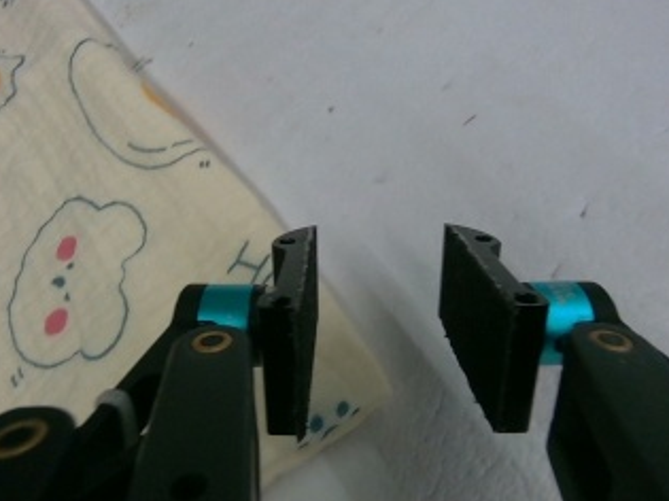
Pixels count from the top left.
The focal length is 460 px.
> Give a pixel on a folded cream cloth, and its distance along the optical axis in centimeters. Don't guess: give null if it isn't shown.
column 43, row 194, 16.2 cm
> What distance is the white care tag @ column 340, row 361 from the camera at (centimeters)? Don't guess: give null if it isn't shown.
null
